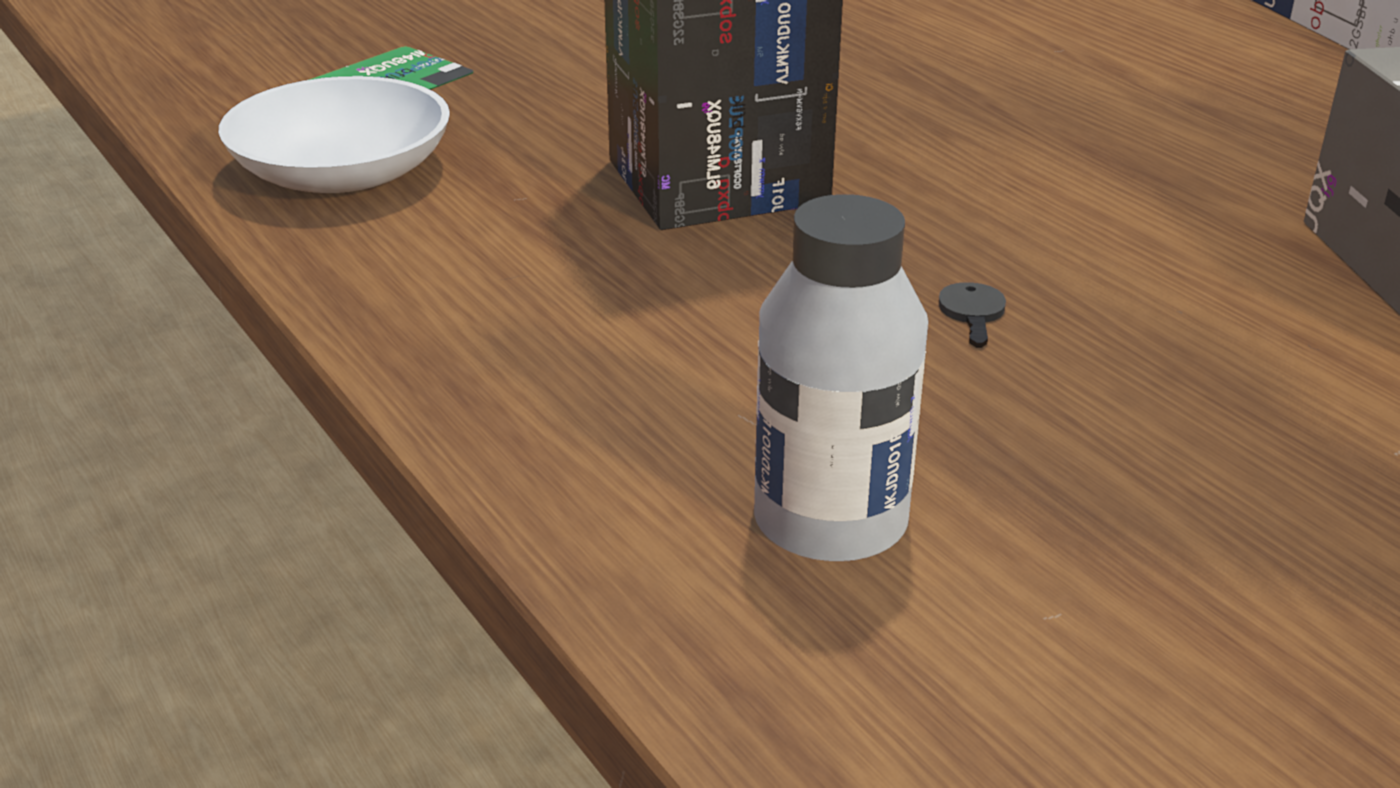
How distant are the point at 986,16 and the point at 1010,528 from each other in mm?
456

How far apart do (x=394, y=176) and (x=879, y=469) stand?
298mm

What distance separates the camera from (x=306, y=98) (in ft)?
2.275

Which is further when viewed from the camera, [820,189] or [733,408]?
[820,189]

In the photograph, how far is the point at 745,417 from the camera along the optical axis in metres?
0.512

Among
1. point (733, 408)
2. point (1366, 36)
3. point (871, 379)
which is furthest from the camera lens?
point (1366, 36)

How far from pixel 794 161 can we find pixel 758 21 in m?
0.064

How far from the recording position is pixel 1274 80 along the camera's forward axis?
0.763 metres

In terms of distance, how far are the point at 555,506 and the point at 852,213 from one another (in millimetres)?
132

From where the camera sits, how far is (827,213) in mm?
416

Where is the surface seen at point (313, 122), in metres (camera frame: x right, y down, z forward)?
(-0.175, -0.123, 0.693)

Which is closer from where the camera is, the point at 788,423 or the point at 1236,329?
the point at 788,423

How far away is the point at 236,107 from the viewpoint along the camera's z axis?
669mm

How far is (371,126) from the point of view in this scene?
69.5cm

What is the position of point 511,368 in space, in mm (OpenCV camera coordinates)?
(-66, -9, 537)

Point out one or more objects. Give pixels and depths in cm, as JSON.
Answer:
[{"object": "key", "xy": [973, 307], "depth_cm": 56.6}]

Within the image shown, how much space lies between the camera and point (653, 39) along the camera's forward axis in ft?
1.915

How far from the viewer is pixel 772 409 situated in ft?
1.418
